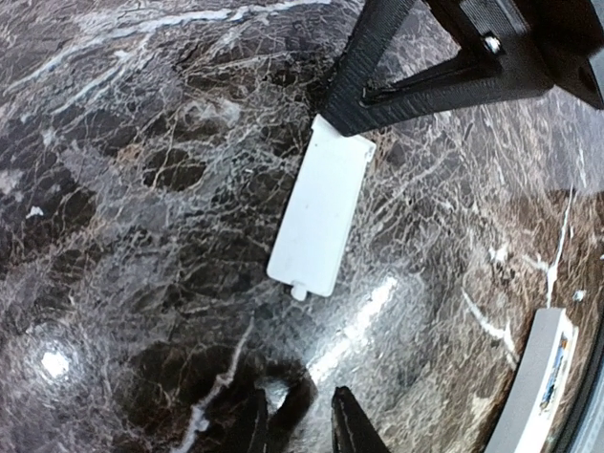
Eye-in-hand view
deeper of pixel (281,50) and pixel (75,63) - pixel (281,50)
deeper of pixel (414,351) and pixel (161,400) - pixel (414,351)
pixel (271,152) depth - 4 inches
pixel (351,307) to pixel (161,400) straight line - 3 inches
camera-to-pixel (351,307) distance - 4 inches
